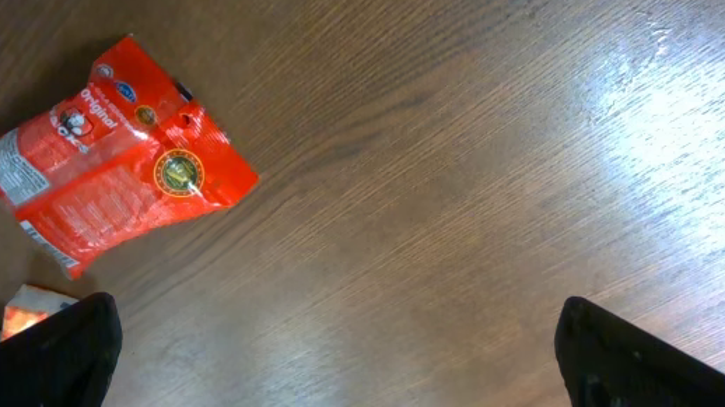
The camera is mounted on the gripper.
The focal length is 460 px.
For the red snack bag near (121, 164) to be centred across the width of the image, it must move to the right.
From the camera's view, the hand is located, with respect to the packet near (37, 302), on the right.
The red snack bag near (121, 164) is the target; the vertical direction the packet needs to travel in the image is up.
